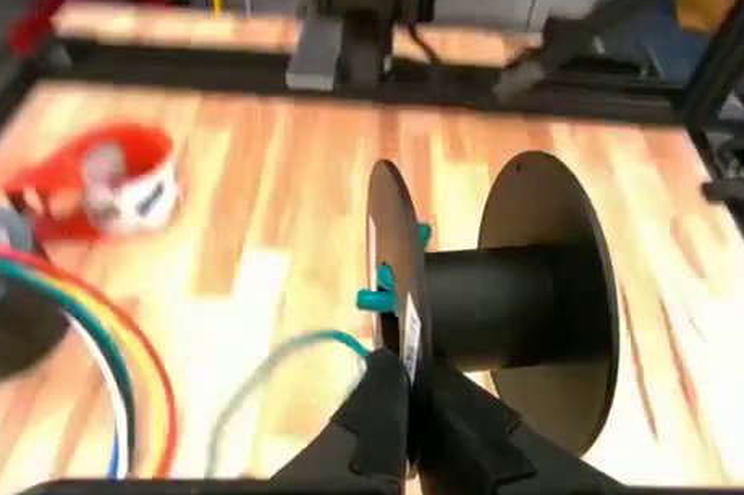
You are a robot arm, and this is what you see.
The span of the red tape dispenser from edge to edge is 8.7 centimetres.
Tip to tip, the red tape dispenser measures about 12.7 centimetres.
